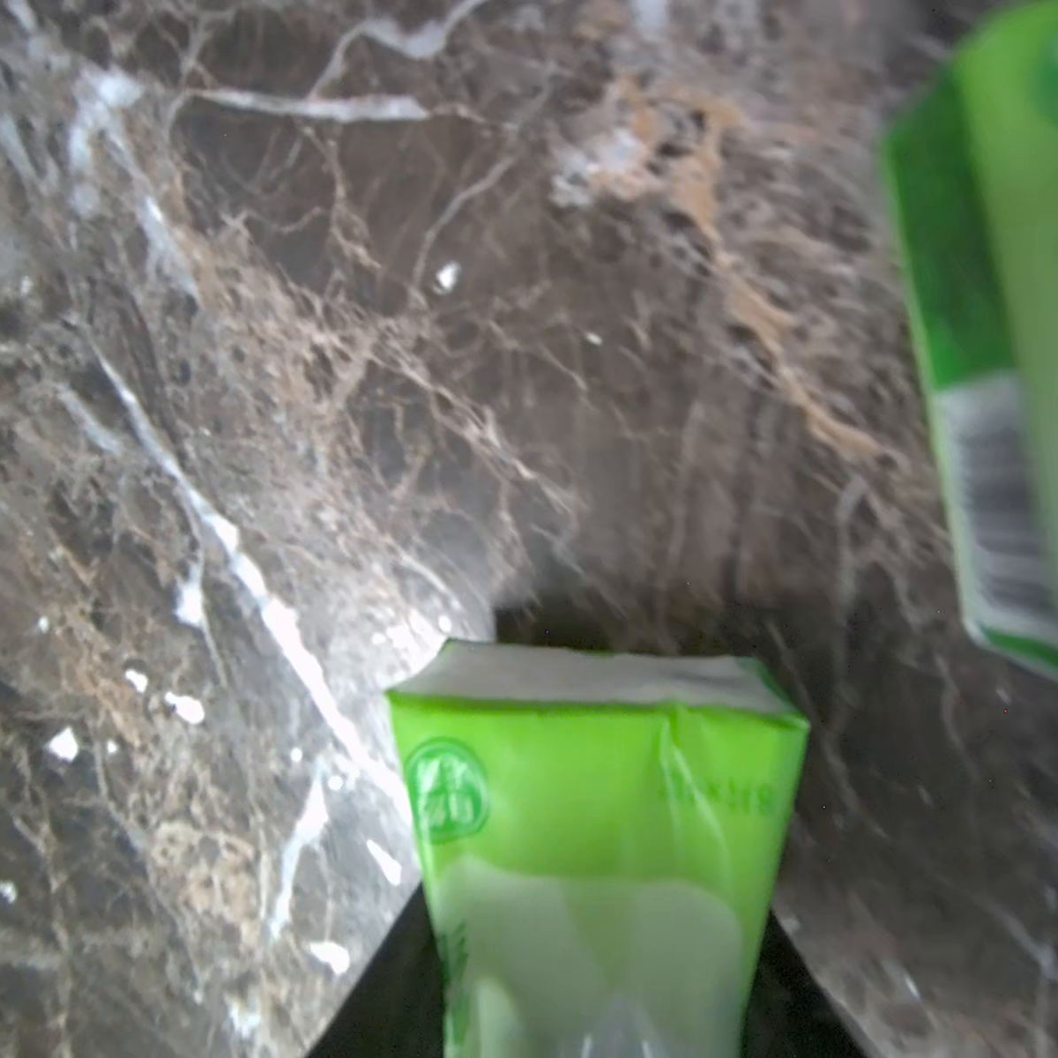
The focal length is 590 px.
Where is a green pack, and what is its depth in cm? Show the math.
Location: (600, 777)
Edges: (418, 849), (780, 849)
Span in pixels = 780 - 418 = 362 px
True span ≈ 4.4 cm
Depth = focal length · true span / span in pixels = 590 · 4.4 / 362 = 7.2 cm
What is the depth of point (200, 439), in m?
0.113
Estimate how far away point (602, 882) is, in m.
0.072
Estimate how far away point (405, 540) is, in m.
0.109
